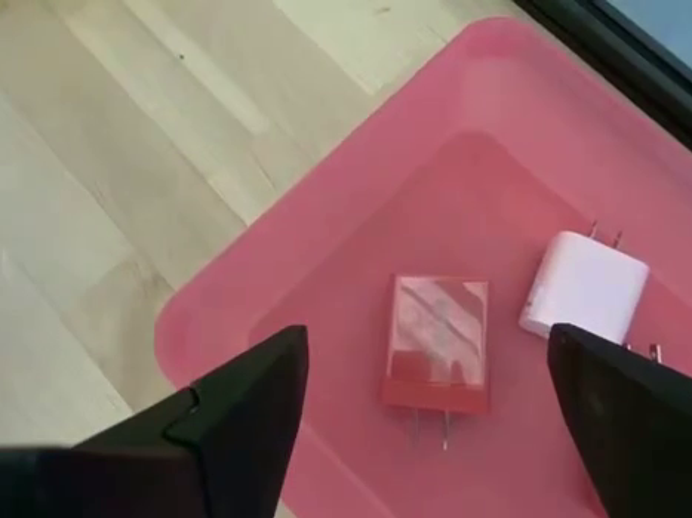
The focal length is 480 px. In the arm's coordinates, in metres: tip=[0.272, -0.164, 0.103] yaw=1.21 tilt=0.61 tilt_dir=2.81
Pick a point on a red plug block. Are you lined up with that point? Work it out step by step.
Red plug block: pixel (436, 344)
Going straight down, the gripper lands at: (419, 367)
Error right in the image ~ 0.007 m
Error up in the image ~ 0.010 m
Image right, in the arm's axes = (cos(yaw), sin(yaw)) = (cos(1.21), sin(1.21)) = (0.353, 0.936)
Image up, in the arm's axes = (-sin(yaw), cos(yaw)) = (-0.936, 0.353)
Move = error right * image right + error up * image up = 0.007 * (0.353, 0.936) + 0.010 * (-0.936, 0.353) = (-0.007, 0.010) m
Goal = tip + move = (0.272, -0.164) + (-0.007, 0.010) = (0.265, -0.154) m
Length of the move = sqrt((-0.007)**2 + 0.010**2) = 0.012 m
Lined up (within 0.02 m)? 0.012 < 0.02, so yes
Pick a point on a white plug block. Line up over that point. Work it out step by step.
White plug block: pixel (584, 286)
Going straight down, the gripper lands at: (419, 367)
Error right in the image ~ 0.070 m
Error up in the image ~ 0.034 m
Image right, in the arm's axes = (cos(yaw), sin(yaw)) = (cos(1.21), sin(1.21)) = (0.353, 0.936)
Image up, in the arm's axes = (-sin(yaw), cos(yaw)) = (-0.936, 0.353)
Move = error right * image right + error up * image up = 0.070 * (0.353, 0.936) + 0.034 * (-0.936, 0.353) = (-0.007, 0.078) m
Goal = tip + move = (0.272, -0.164) + (-0.007, 0.078) = (0.265, -0.086) m
Length of the move = sqrt((-0.007)**2 + 0.078**2) = 0.078 m
Lined up before the move (within 0.02 m)? 0.078 >= 0.02, so no
